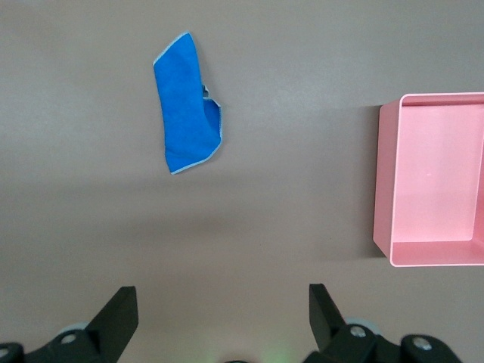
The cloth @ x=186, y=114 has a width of 10.4 cm.
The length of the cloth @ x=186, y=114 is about 26.2 cm.
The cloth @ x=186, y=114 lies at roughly 59.6 cm from the camera.
